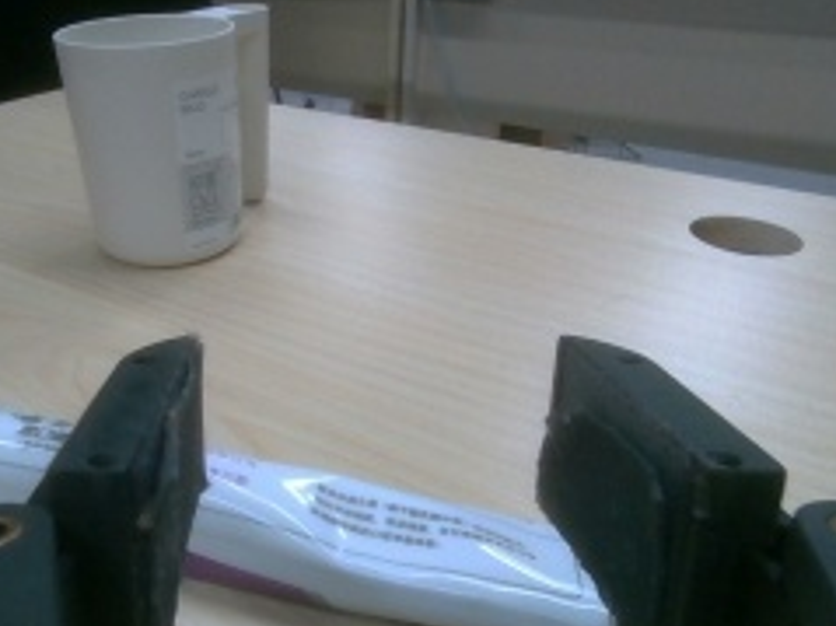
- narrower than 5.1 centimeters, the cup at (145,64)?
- Nope.
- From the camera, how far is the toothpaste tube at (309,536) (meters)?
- 0.173 meters.
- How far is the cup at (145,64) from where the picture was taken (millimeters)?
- 293 millimeters.
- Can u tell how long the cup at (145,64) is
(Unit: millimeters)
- 119 millimeters.
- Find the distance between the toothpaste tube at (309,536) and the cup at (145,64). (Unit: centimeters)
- 20.4 centimeters.
